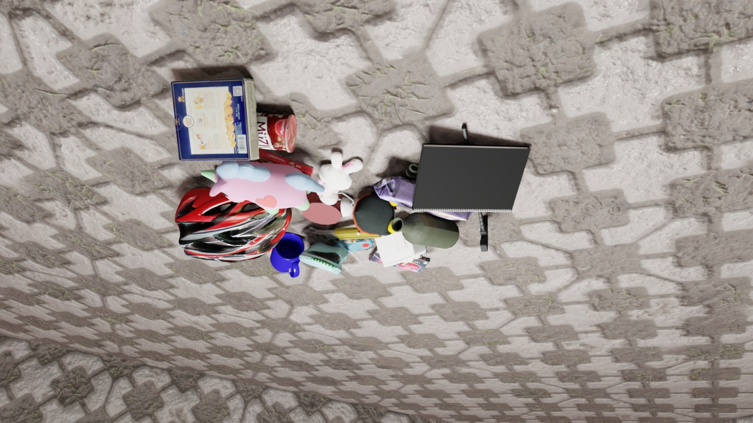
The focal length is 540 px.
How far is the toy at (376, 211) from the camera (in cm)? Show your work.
Edges: (373, 191), (373, 235)
True size ≈ 9.8 cm
Size in the image = 235 − 191 = 44 px
Depth = focal length × true size / size in the image = 540 × 9.8 / 44 = 120.3 cm
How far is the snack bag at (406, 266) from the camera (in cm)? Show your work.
Edges: (368, 255), (426, 265)
True size ≈ 15.9 cm
Size in the image = √((426 − 368)² + (265 − 255)²) = 59 px
Depth = focal length × true size / size in the image = 540 × 15.9 / 59 = 145.5 cm
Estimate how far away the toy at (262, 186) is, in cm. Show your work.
Edges: (212, 186), (323, 191)
True size ≈ 22.9 cm
Size in the image = √((323 − 212)² + (191 − 186)²) = 111 px
Depth = focal length × true size / size in the image = 540 × 22.9 / 111 = 111.4 cm
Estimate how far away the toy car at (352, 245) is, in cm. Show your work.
Edges: (335, 245), (374, 243)
True size ≈ 10.2 cm
Size in the image = √((374 − 335)² + (245 − 243)²) = 39 px
Depth = focal length × true size / size in the image = 540 × 10.2 / 39 = 141.2 cm
